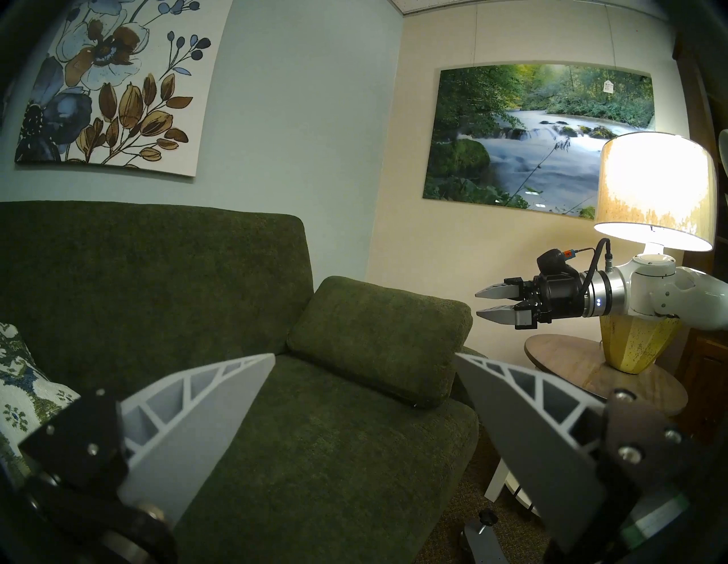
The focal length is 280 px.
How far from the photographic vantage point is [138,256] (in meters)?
0.56

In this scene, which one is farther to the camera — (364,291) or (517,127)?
(517,127)

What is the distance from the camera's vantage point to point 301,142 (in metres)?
1.33

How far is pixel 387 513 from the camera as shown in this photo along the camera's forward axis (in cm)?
38.1

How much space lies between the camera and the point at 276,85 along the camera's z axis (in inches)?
44.63

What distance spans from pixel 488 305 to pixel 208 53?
67.97 inches

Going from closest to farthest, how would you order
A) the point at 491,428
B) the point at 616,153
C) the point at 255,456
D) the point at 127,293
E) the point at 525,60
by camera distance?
the point at 491,428
the point at 255,456
the point at 127,293
the point at 616,153
the point at 525,60

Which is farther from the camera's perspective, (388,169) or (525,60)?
(388,169)

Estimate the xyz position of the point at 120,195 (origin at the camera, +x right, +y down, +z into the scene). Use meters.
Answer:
(-0.785, -0.286, 0.763)

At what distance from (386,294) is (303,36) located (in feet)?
4.42

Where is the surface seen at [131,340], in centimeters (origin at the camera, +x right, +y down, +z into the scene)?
(-48.9, 12.2, 51.6)

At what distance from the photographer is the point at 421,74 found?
5.194 feet

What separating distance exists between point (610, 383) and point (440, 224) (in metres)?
1.18

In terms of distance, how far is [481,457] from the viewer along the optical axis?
116.2 centimetres

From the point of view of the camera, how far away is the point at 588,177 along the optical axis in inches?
45.93

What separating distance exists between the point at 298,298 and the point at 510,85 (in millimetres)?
1547

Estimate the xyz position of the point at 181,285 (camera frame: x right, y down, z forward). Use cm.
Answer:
(-43.5, 0.5, 62.3)

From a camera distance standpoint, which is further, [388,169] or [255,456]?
[388,169]

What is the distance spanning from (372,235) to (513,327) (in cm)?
105.2

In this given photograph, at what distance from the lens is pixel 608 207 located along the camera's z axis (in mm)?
705

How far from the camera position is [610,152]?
26.61 inches

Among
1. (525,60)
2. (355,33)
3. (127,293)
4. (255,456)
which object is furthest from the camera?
(355,33)

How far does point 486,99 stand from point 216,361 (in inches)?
69.28
